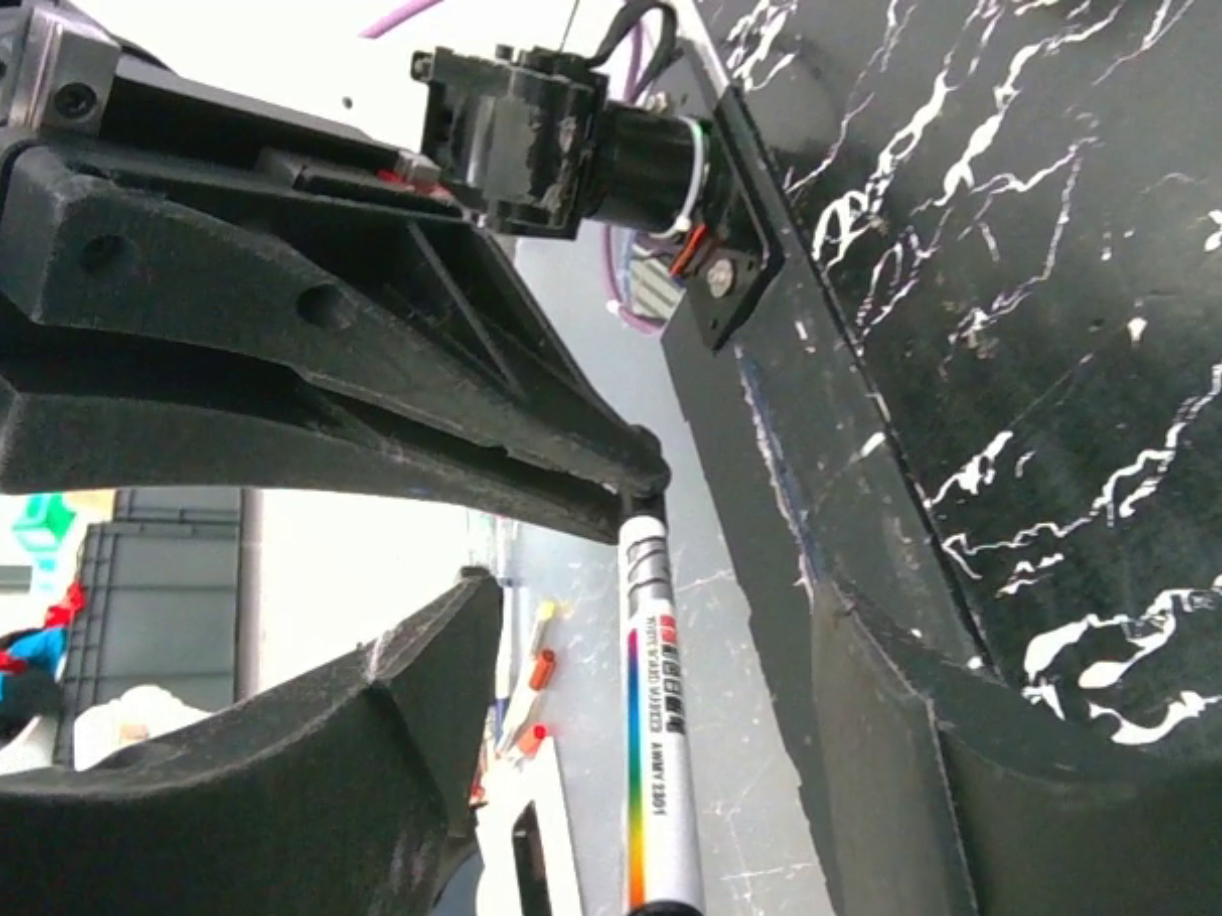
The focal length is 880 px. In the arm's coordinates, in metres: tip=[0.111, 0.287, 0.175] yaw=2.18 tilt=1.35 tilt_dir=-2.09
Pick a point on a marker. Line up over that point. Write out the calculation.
Marker: pixel (661, 844)
Spot straight below the gripper: (1207, 616)
Error right in the image: about 0.019 m, ignoring height (the point only appears left of the landing spot because of the viewpoint)
Error up in the image: about -0.038 m
Image right, in the arm's axes = (cos(yaw), sin(yaw)) = (cos(2.18), sin(2.18)) = (-0.572, 0.820)
Image up, in the arm's axes = (-sin(yaw), cos(yaw)) = (-0.820, -0.572)
Move = error right * image right + error up * image up = 0.019 * (-0.572, 0.820) + (-0.038) * (-0.820, -0.572) = (0.020, 0.037) m
Target = tip + move = (0.111, 0.287) + (0.020, 0.037) = (0.131, 0.324) m
Length of the move = sqrt(0.020^2 + 0.037^2) = 0.042 m
Already lined up (within 0.02 m)? 0.042 >= 0.02, so no
